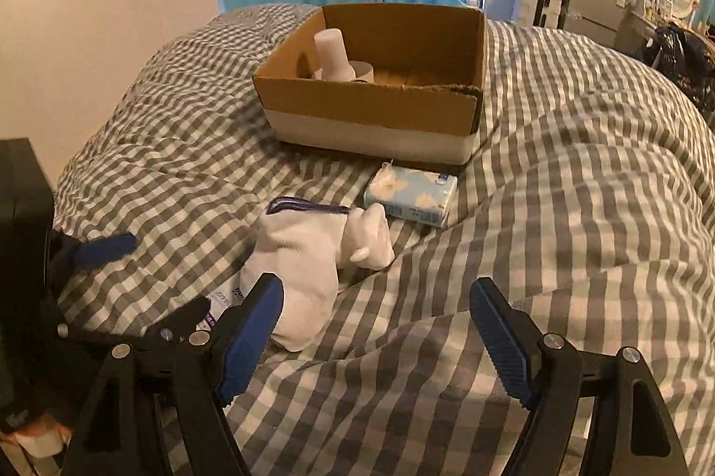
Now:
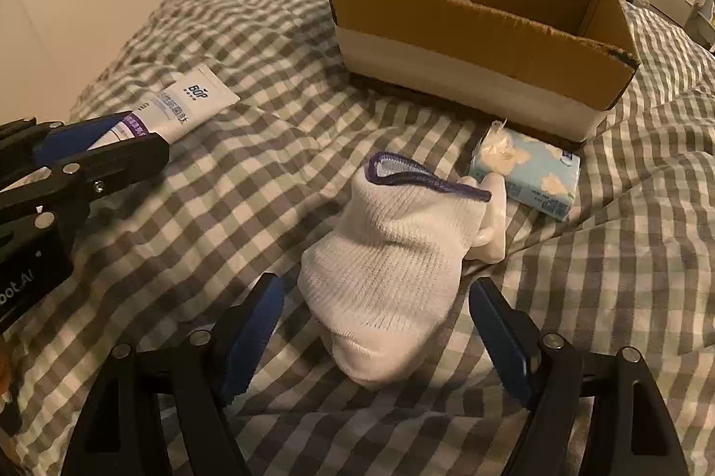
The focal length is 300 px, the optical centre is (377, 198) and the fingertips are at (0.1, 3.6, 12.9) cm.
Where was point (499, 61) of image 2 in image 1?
[375, 118]
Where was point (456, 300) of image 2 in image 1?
[346, 291]
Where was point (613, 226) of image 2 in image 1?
[470, 221]
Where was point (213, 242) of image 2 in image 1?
[189, 264]
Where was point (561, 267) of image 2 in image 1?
[427, 257]
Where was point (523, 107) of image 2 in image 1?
[405, 147]
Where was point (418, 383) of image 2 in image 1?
[326, 346]
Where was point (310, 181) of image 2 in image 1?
[252, 224]
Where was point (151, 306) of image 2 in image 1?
[141, 315]
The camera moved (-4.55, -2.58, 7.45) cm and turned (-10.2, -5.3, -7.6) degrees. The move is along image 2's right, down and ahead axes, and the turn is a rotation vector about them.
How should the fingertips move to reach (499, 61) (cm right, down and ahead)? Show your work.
Same point in image 1: (375, 118)
Lens distortion: too large to triangulate
Depth ≈ 16.8 cm
Right of the camera ≈ 7.9 cm
Down from the camera ≈ -8.9 cm
Offset = (right, down, depth) − fingertips = (7.9, -8.9, 16.8) − (0.1, 3.6, 12.9) = (7.8, -12.5, 3.9) cm
Would the fingertips close on that exact spot? no
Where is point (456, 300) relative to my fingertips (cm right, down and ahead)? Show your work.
Same point in image 1: (346, 291)
Lens distortion: too large to triangulate
Depth ≈ 14.5 cm
Right of the camera ≈ 4.1 cm
Down from the camera ≈ 5.3 cm
Offset = (right, down, depth) − fingertips = (4.1, 5.3, 14.5) − (0.1, 3.6, 12.9) = (4.0, 1.7, 1.6) cm
Would the fingertips close on that exact spot? no
